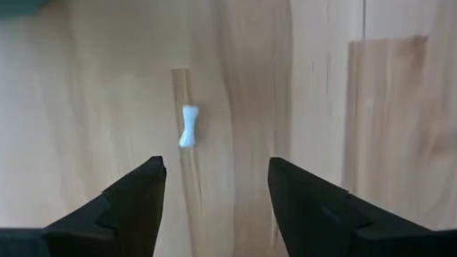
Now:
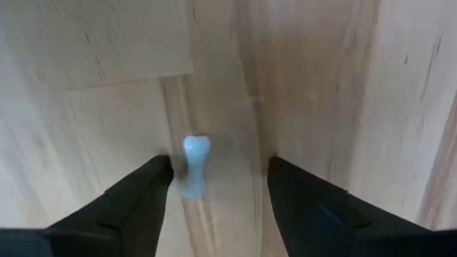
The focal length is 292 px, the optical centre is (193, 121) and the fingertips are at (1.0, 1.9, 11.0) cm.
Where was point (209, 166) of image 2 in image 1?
[197, 126]
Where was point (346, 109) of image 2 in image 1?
[281, 94]
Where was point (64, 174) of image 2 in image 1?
[110, 134]
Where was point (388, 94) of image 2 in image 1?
[305, 87]
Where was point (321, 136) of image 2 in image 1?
[269, 111]
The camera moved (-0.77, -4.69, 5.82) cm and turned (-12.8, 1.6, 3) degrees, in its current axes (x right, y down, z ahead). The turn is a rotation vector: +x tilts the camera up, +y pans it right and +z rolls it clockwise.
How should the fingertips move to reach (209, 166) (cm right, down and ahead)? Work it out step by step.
Same point in image 1: (197, 126)
Lens distortion: small
Without the rotation = (197, 126) rotated by (12.8, -1.6, -3) degrees = (187, 60)
Parallax in y = 60 - 166 = -106 px
Pixels from centre = 60 - 121 = -61 px
Depth = (focal length * move down - pixels from centre * move ahead) / parallax = (292 * (-4.69) - (-61) * 5.82) / (-106) = (-1369.48 - (-355.02)) / (-106) = -1014.46 / (-106) = 9.6 cm
Right of the camera = (x - centre x) * depth / focal length = (209 - 193) * 9.6 / 292 = 0.5 cm
Down from the camera = (y - centre y) * depth / focal length = (166 - 121) * 9.6 / 292 = 1.5 cm
From the fingertips = (right, down, depth) - fingertips = (0.5, 1.5, 9.6) - (1.0, 1.9, 11.0) = (-0.5, -0.4, -1.4) cm
Between the fingers? yes
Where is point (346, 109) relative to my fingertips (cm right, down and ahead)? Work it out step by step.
Same point in image 1: (281, 94)
Lens distortion: small
Without the rotation = (281, 94) rotated by (12.8, -1.6, -3) degrees = (273, 22)
Parallax in y = 22 - 109 = -87 px
Pixels from centre = 22 - 121 = -99 px
Depth = (focal length * move down - pixels from centre * move ahead) / parallax = (292 * (-4.69) - (-99) * 5.82) / (-87) = (-1369.48 - (-576.18)) / (-87) = -793.3 / (-87) = 9.1 cm
Right of the camera = (x - centre x) * depth / focal length = (346 - 193) * 9.1 / 292 = 4.8 cm
Down from the camera = (y - centre y) * depth / focal length = (109 - 121) * 9.1 / 292 = -0.4 cm
From the fingertips = (right, down, depth) - fingertips = (4.8, -0.4, 9.1) - (1.0, 1.9, 11.0) = (3.8, -2.3, -1.9) cm
Between the fingers? no
